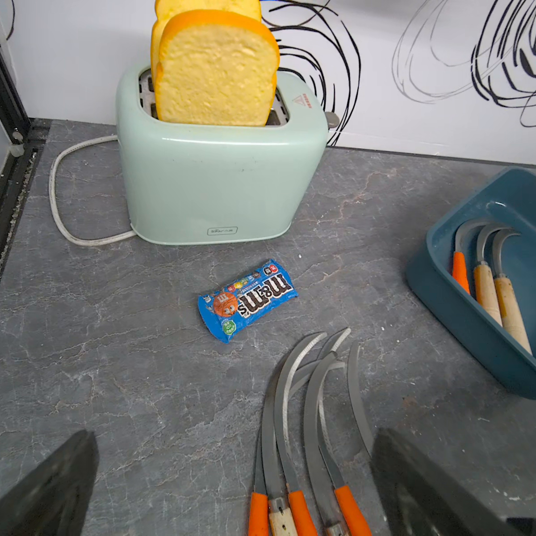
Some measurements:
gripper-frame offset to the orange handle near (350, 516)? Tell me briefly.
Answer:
It's 111 millimeters right, 234 millimeters down and 92 millimeters forward.
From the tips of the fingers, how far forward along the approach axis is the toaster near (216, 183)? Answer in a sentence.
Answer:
The approach-axis offset between the TCP and the toaster is 255 millimeters.
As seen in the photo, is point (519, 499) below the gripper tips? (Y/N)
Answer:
Y.
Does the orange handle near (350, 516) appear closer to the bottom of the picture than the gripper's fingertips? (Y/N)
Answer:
Y.
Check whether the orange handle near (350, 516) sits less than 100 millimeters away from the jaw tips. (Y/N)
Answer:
N.
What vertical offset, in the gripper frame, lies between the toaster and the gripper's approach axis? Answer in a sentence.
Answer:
Measured in the wrist cam image, the toaster's vertical distance from the end effector's aim line is 23 millimeters up.
